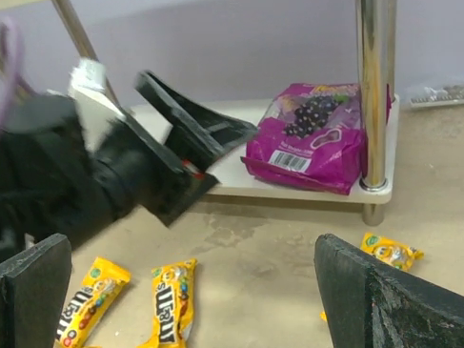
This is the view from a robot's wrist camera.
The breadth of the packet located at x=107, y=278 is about 5 cm.
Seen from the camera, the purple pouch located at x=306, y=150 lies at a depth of 48 cm.
